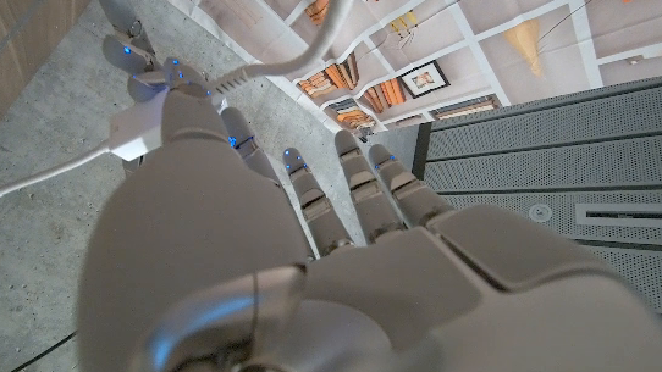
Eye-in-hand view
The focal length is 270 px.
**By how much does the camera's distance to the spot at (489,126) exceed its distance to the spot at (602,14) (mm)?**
~979mm.

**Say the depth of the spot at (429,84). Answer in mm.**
~751mm.

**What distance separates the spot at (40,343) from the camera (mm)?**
~526mm.

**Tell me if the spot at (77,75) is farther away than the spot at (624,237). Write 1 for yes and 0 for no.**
0

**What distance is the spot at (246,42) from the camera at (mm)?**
~787mm.

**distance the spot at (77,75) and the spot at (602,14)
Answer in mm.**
~1051mm.

